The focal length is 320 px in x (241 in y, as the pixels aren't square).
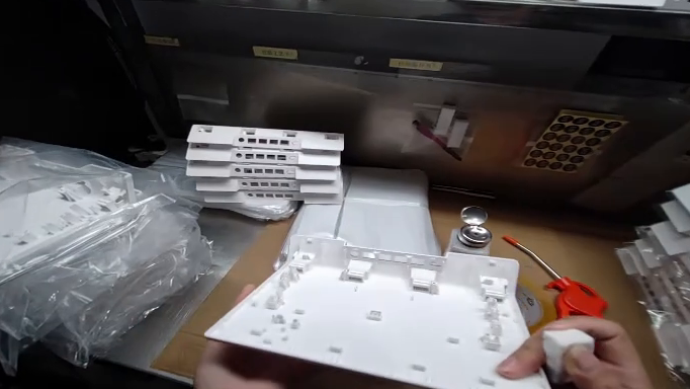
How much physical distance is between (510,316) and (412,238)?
227 millimetres

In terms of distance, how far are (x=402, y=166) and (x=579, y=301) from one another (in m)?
0.391

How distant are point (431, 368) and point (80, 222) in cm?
34.3

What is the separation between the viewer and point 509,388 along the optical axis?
178 millimetres

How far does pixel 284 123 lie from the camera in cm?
63.8

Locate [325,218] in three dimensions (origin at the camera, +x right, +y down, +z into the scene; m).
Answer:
(-0.029, 0.051, 0.498)

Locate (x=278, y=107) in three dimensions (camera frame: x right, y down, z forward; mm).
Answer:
(-129, -222, 632)

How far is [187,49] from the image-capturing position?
60.2 cm

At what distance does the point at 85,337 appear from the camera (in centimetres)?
30.2

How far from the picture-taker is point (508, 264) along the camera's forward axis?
0.287 meters

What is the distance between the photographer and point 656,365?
36.2cm

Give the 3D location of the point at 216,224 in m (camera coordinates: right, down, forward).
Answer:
(-0.219, 0.069, 0.544)

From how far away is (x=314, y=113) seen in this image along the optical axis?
62.7 cm

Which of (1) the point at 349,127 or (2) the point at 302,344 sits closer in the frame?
(2) the point at 302,344

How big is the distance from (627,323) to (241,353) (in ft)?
1.596

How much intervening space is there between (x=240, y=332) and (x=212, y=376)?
4.9 cm

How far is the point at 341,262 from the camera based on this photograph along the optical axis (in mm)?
329

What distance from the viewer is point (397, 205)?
0.539m

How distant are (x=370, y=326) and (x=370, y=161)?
0.451 metres
